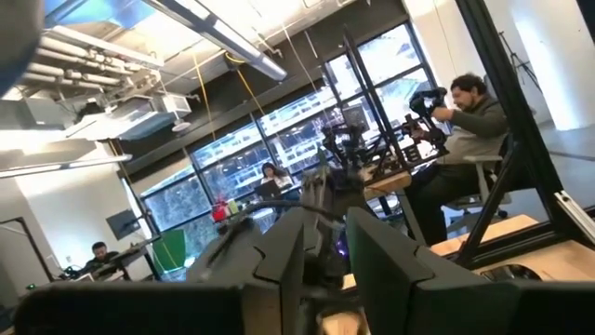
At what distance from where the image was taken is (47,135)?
403.7 centimetres

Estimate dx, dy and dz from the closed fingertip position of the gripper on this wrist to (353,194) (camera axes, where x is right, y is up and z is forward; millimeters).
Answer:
(82, -21, 402)

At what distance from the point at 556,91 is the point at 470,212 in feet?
7.914

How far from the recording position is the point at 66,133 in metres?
4.194

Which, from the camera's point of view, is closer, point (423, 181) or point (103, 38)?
point (423, 181)

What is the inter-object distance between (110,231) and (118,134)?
1.539 metres

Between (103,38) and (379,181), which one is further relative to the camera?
(103,38)

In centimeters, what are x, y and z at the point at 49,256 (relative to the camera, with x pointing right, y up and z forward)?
(-309.7, -106.5, 369.4)

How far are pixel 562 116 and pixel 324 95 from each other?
3017 mm

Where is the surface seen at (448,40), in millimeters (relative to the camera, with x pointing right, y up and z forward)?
(2031, 1768, 4063)

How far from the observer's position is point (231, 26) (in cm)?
317.8

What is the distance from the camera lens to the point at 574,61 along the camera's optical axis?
3.229 meters

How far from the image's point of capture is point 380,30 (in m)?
4.387

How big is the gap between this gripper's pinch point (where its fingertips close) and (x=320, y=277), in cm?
19.4

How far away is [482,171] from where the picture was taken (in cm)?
206.7

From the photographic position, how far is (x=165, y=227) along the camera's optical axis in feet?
17.148

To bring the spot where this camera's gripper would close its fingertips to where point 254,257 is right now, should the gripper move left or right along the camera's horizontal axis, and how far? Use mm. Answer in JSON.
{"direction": "left", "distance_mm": 20}

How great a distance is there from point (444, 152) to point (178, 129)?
4.318 m

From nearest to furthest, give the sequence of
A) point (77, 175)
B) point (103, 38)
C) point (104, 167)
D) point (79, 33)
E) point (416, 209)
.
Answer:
point (416, 209), point (79, 33), point (103, 38), point (77, 175), point (104, 167)

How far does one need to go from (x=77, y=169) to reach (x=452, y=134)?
5035 mm

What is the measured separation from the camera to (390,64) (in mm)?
4453

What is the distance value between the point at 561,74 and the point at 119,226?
18.745ft

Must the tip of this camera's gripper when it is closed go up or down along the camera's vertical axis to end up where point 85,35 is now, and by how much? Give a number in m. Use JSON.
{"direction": "up", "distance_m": 1.361}

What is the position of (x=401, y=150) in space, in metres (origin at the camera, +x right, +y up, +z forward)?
(0.801, 0.159, 2.368)

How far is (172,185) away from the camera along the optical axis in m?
5.170

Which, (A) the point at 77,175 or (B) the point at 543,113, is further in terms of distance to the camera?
(A) the point at 77,175

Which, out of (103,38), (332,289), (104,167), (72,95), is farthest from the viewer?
(104,167)
